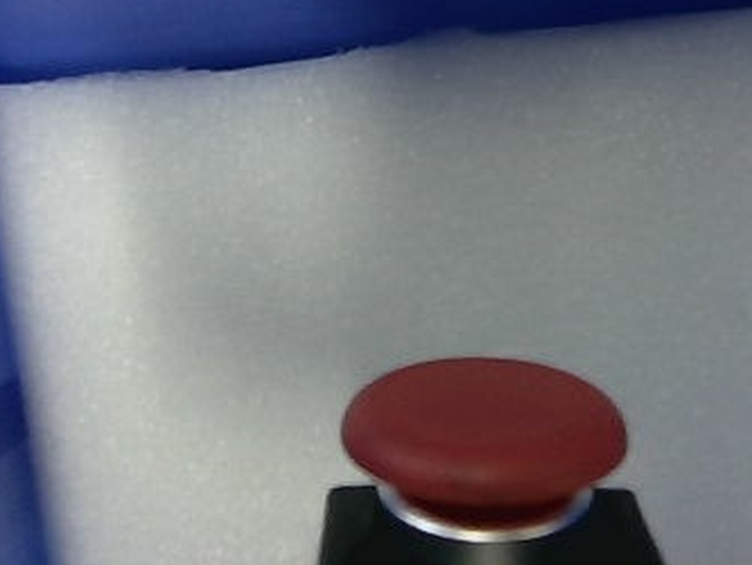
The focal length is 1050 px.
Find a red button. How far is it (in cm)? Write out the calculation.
Pixel: (486, 441)
Endpoints: (344, 441), (626, 441)
Size in pixels = 626 − 344 = 282 px
Real size ≈ 3.8 cm
Depth = focal length × real size ÷ size in pixels = 1050 × 3.8 ÷ 282 = 14.1 cm
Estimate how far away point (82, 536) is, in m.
0.19
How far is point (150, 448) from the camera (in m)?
0.19
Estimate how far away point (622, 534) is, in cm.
13.9
